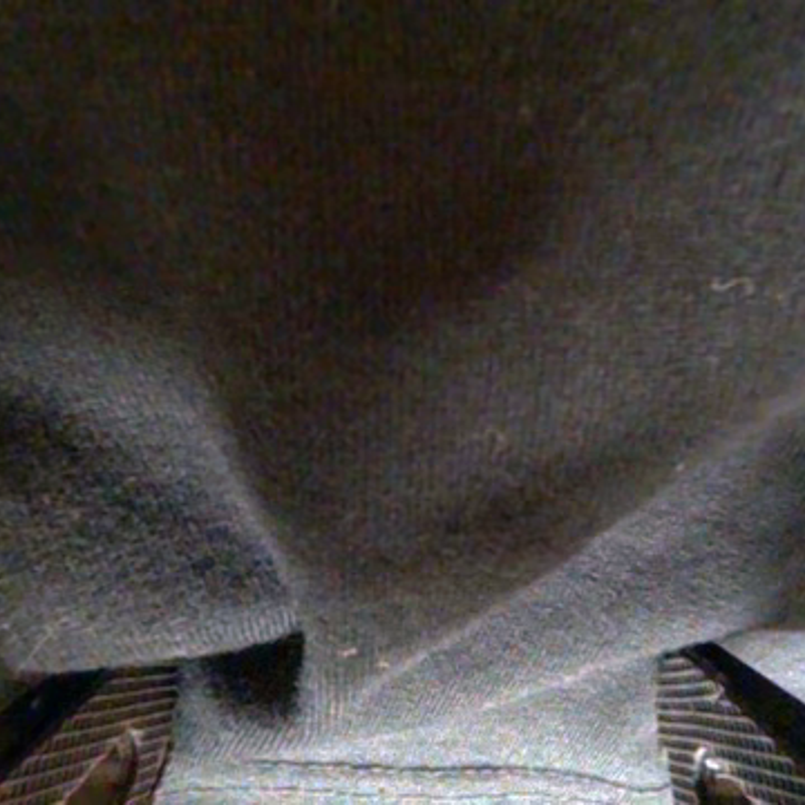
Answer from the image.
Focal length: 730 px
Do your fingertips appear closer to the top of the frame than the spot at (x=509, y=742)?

Yes.

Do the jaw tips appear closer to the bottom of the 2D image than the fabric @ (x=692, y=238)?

Yes.

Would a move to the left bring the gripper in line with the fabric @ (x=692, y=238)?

No.

